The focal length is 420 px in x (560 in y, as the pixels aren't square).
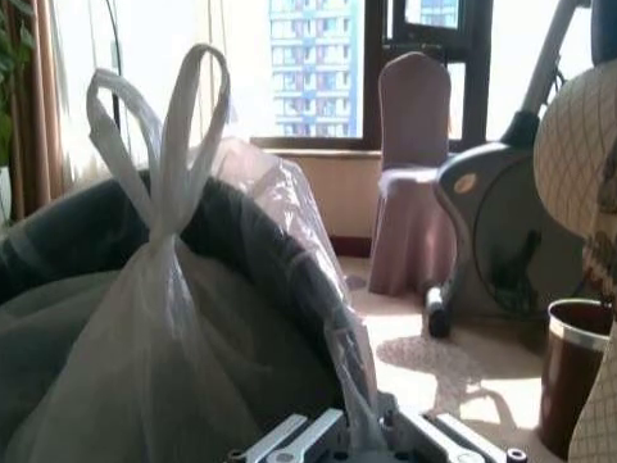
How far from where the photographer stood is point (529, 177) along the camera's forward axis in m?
1.540

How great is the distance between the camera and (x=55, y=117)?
2.820m

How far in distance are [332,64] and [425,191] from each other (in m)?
1.069

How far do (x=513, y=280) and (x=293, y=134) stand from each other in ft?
5.378

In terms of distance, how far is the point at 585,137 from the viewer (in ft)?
1.902

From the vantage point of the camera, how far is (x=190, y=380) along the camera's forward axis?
16.6cm

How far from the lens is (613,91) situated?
54.3 cm

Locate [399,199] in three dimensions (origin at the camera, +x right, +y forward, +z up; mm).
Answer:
(436, 1970, 112)

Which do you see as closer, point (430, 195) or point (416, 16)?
point (430, 195)

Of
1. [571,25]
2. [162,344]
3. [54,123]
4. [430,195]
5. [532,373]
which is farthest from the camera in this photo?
[54,123]

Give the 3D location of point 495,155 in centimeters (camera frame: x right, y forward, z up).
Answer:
(71.8, 156.3, 21.7)

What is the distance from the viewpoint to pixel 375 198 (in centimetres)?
254.1

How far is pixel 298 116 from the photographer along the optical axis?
9.130 ft

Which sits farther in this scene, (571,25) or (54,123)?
(54,123)

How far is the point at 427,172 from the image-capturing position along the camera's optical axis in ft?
6.919

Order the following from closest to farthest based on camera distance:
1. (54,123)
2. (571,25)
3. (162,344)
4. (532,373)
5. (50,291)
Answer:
(162,344) < (50,291) < (532,373) < (571,25) < (54,123)

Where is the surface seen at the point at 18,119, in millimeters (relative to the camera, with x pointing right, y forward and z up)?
(-1717, 2651, 492)

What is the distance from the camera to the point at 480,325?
1.633 metres

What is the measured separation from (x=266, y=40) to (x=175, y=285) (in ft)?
9.085

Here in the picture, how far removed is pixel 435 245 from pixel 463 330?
0.421 meters

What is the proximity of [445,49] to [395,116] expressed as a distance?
1.606 feet

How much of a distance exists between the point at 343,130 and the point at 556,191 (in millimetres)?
2117

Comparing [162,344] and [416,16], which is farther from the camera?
[416,16]
